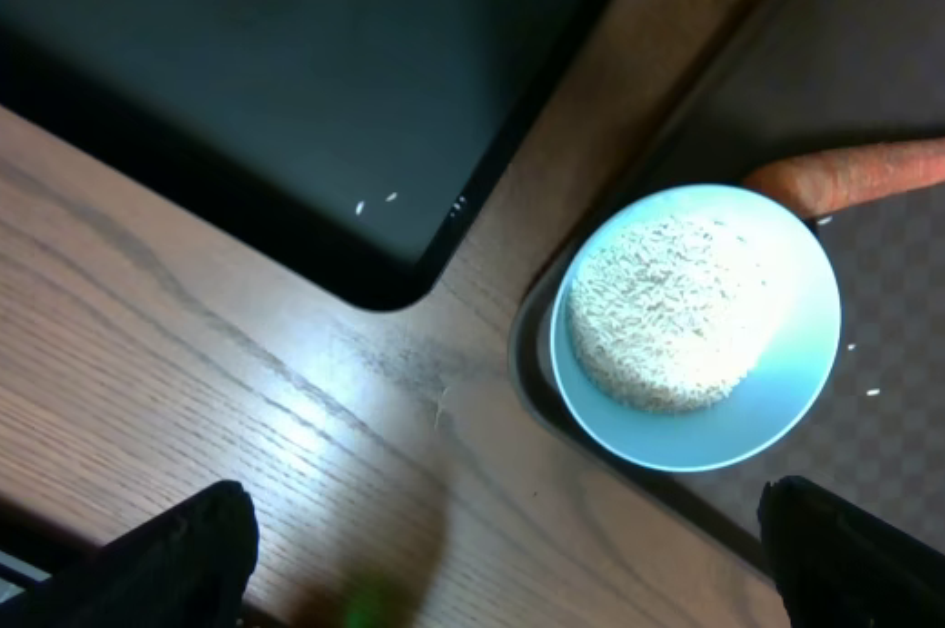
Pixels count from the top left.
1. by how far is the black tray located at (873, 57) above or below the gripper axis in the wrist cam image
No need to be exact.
up 6cm
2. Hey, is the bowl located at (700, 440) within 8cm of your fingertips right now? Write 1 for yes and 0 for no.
0
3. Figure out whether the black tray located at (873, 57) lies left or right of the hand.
right
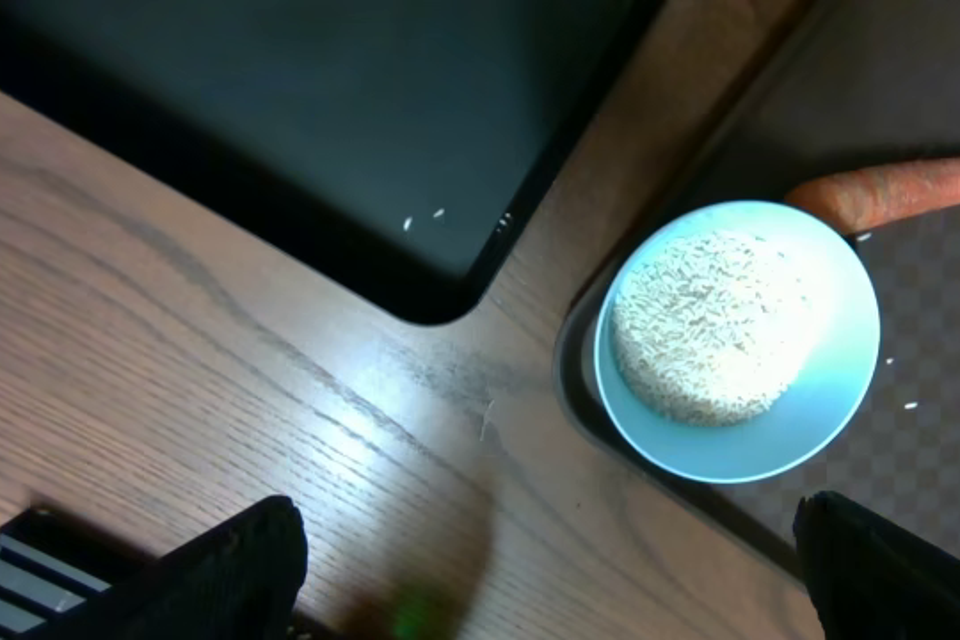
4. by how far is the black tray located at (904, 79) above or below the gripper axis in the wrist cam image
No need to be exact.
up 6cm
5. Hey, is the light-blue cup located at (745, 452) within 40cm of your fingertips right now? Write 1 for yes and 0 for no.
1
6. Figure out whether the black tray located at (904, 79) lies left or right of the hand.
right
